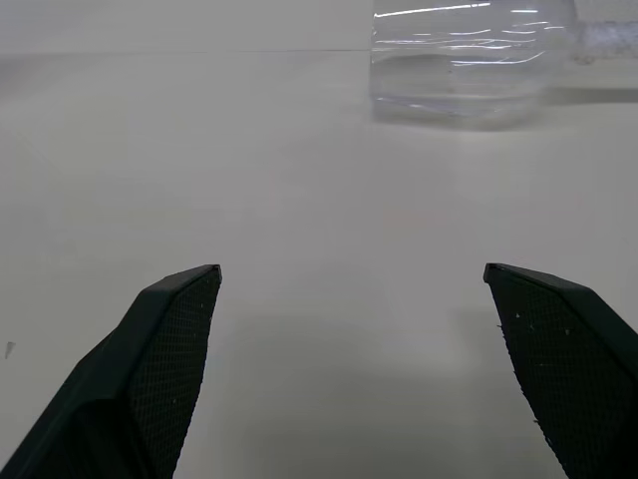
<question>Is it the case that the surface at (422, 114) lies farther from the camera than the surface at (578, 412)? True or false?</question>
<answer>true</answer>
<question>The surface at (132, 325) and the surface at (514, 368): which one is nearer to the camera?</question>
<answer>The surface at (132, 325) is nearer the lens.</answer>
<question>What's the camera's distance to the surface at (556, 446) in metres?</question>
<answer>I'd estimate 0.072 m.</answer>
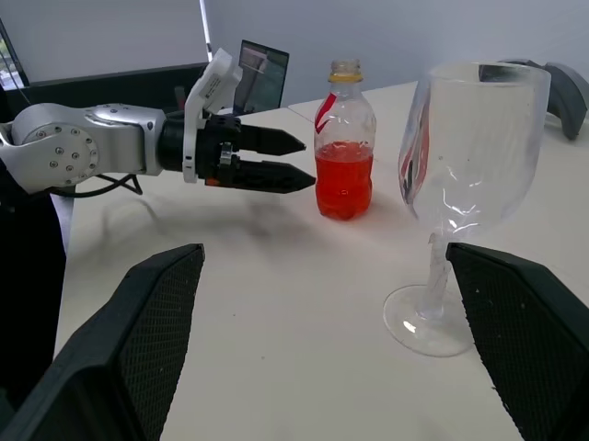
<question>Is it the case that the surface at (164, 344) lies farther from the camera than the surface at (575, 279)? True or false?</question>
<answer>false</answer>
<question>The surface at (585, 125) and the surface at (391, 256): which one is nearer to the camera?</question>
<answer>The surface at (391, 256) is nearer the lens.</answer>
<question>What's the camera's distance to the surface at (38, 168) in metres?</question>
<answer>I'd estimate 0.287 m.</answer>
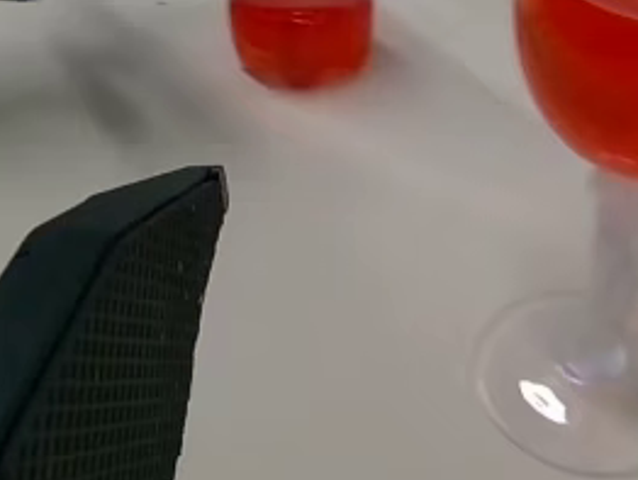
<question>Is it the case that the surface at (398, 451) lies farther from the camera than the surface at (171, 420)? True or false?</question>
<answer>true</answer>
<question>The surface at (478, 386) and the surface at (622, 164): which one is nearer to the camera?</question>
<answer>The surface at (622, 164) is nearer the lens.</answer>
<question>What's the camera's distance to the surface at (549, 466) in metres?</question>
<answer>I'd estimate 0.259 m.</answer>
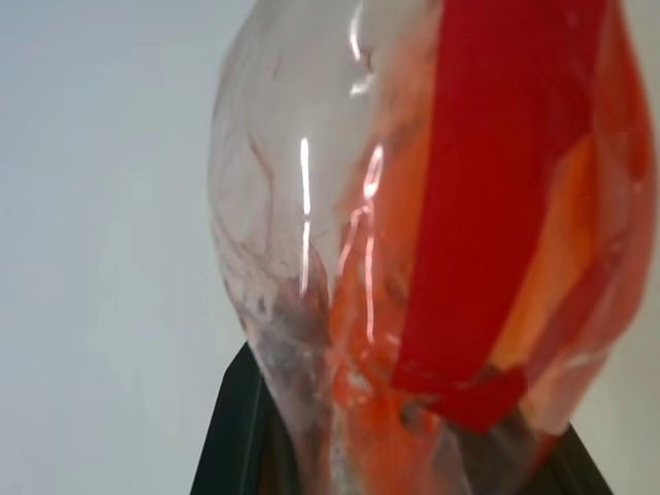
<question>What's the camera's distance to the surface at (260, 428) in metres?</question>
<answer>I'd estimate 0.062 m.</answer>
